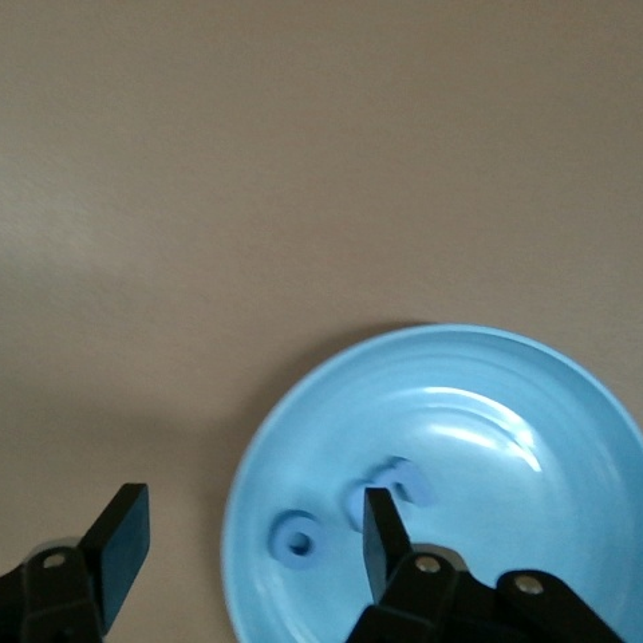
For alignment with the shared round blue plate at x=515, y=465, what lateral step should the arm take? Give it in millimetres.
Right: 117 millimetres.

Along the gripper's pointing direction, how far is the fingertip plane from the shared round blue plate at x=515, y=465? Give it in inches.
~3.1 inches.

